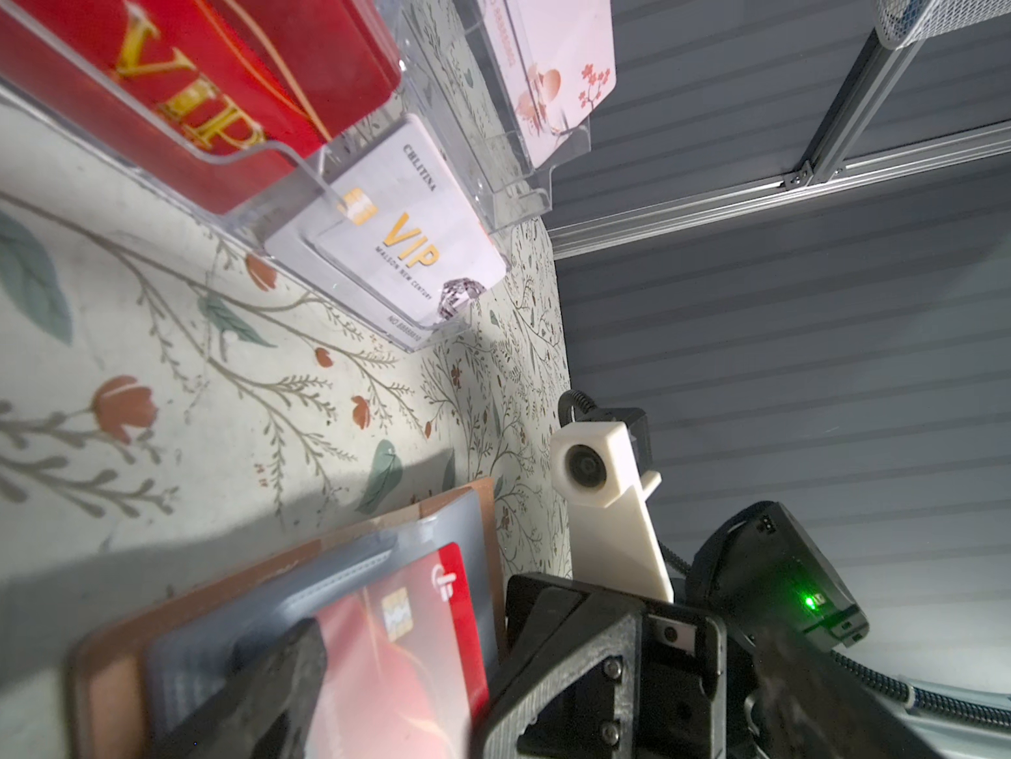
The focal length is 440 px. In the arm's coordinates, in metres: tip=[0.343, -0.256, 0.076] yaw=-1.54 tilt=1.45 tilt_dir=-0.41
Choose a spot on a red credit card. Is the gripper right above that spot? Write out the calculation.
Red credit card: at (403, 696)
Where the gripper would land: (347, 657)
Error right in the picture ≈ 0.022 m
Error up in the picture ≈ -0.006 m
Picture right, in the arm's axes = (cos(yaw), sin(yaw)) = (cos(-1.54), sin(-1.54)) = (0.031, -1.000)
Picture up, in the arm's axes = (-sin(yaw), cos(yaw)) = (1.000, 0.031)
Move = error right × picture right + error up × picture up = 0.022 × (0.031, -1.000) + (-0.006) × (1.000, 0.031) = (-0.005, -0.022) m
New position = tip + move = (0.343, -0.256) + (-0.005, -0.022) = (0.338, -0.278) m
Length of the move = √((-0.005)² + (-0.022)²) = 0.023 m
Lined up (within 0.02 m)? 0.023 ≥ 0.02, so no
